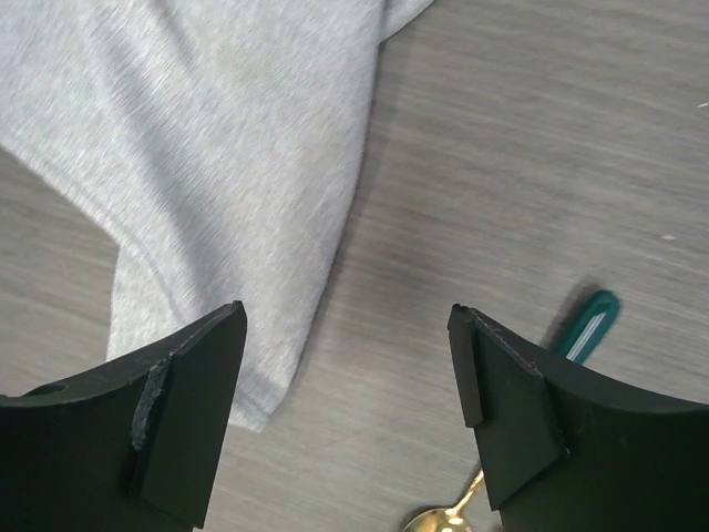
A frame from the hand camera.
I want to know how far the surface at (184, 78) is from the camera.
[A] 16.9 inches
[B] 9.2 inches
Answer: [B] 9.2 inches
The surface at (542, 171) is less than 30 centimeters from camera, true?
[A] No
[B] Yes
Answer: [B] Yes
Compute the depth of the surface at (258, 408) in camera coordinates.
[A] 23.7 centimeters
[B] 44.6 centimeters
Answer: [A] 23.7 centimeters
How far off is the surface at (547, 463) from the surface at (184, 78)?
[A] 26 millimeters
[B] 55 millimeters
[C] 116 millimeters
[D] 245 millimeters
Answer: [D] 245 millimeters
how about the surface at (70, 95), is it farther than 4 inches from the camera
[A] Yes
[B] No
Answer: [A] Yes
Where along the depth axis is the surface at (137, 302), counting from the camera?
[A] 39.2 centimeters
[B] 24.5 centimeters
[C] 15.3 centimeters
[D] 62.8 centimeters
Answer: [B] 24.5 centimeters
